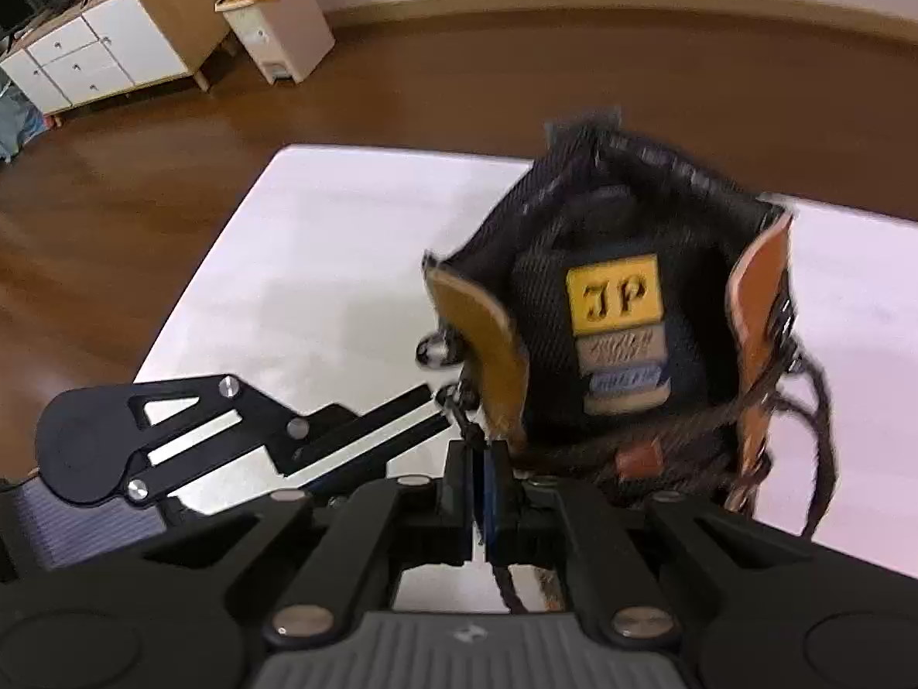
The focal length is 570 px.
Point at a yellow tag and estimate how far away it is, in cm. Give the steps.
Location: (614, 294)
Endpoints: (569, 302), (659, 287)
Span in pixels = √((659 − 569)² + (302 − 287)²) = 91 px
Physical span ≈ 2.8 cm
Depth = focal length × physical span / span in pixels = 570 × 2.8 / 91 = 17.5 cm
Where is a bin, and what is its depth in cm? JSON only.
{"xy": [270, 8], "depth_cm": 165.5}
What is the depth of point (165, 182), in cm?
180.6
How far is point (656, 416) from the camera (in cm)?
17.2
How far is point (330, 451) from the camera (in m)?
0.217
